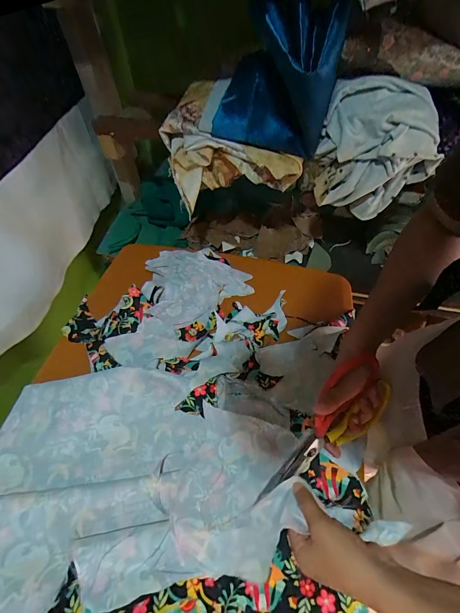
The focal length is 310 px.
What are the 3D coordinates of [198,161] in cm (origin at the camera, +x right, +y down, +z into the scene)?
(-5.7, -25.9, 54.4)

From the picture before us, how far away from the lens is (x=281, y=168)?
0.50 metres

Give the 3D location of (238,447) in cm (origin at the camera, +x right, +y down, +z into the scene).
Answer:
(1.1, 18.4, 39.8)

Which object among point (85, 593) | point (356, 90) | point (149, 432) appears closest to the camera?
point (85, 593)

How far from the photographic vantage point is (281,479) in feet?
1.16

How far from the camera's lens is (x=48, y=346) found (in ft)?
2.47

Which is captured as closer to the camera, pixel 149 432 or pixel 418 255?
pixel 418 255

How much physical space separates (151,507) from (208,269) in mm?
382

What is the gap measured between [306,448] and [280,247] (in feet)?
1.69

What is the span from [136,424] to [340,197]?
1.623 ft

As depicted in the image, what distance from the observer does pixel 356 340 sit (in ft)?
1.18

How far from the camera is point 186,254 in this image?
0.61m

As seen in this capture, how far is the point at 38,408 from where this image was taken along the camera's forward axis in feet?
1.42

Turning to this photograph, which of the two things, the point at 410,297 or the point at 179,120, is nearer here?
the point at 410,297

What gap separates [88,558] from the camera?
1.075 ft

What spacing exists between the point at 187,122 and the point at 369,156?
30.4 cm

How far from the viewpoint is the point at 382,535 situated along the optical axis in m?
0.30

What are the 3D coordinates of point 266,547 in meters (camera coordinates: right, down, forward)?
(0.040, 0.261, 0.331)

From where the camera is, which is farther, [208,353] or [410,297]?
[208,353]

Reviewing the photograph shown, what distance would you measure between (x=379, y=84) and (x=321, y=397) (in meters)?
0.48

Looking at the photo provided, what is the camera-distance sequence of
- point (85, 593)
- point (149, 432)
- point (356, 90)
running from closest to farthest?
1. point (85, 593)
2. point (149, 432)
3. point (356, 90)

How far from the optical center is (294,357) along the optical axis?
468 millimetres

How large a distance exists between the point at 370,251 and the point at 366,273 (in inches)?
2.08
